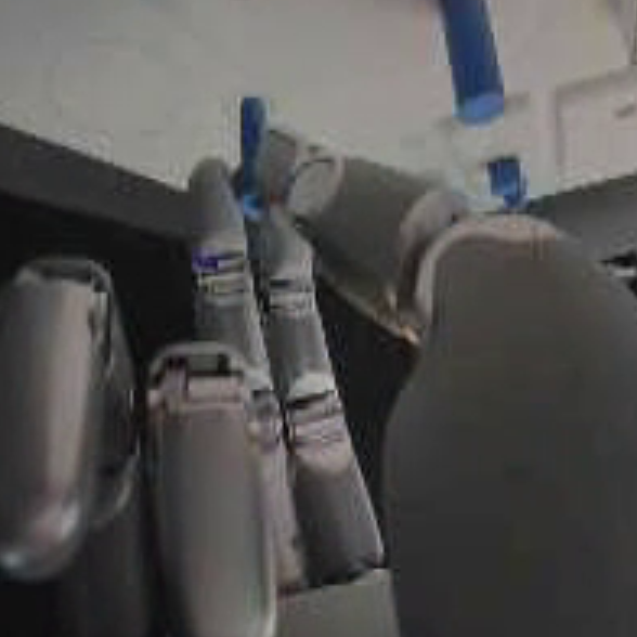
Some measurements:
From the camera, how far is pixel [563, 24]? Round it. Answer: about 15 cm
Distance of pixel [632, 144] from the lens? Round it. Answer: about 24 cm
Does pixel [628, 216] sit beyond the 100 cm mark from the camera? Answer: no
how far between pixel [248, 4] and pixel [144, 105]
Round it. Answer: about 7 cm
